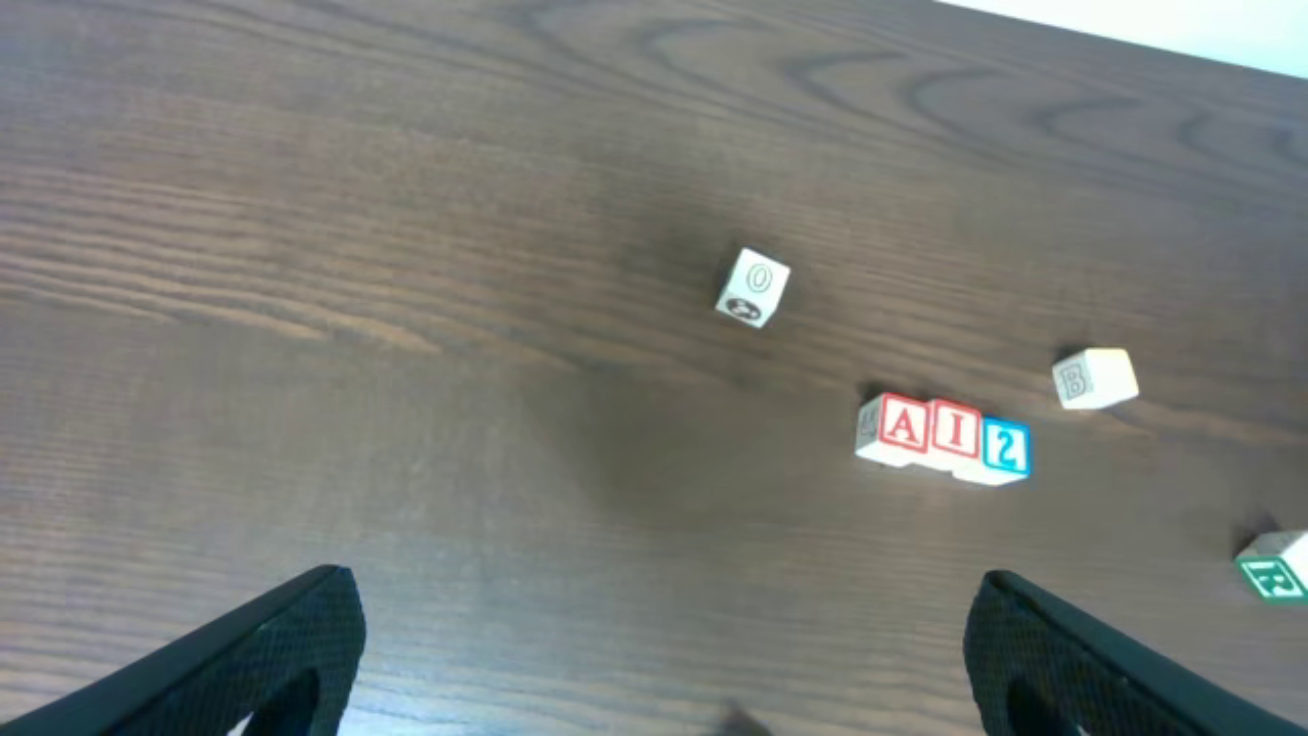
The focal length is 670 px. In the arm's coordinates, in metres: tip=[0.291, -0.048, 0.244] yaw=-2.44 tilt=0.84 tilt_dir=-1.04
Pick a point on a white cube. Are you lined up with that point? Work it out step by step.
White cube: at (1096, 385)
Spot straight below the gripper: (558, 619)
Gap right in the picture ≈ 0.309 m
Gap up in the picture ≈ 0.133 m
Picture right, in the arm's axes = (cos(yaw), sin(yaw)) = (cos(-2.44), sin(-2.44)) = (-0.764, -0.645)
Picture up, in the arm's axes = (-sin(yaw), cos(yaw)) = (0.645, -0.764)
Move = gap right × picture right + gap up × picture up = 0.309 × (-0.764, -0.645) + 0.133 × (0.645, -0.764) = (-0.150, -0.301) m
Goal = tip + move = (0.291, -0.048) + (-0.150, -0.301) = (0.141, -0.349) m
Distance to move = √((-0.150)² + (-0.301)²) = 0.336 m
Lined up (within 0.02 m)? 0.336 ≥ 0.02, so no
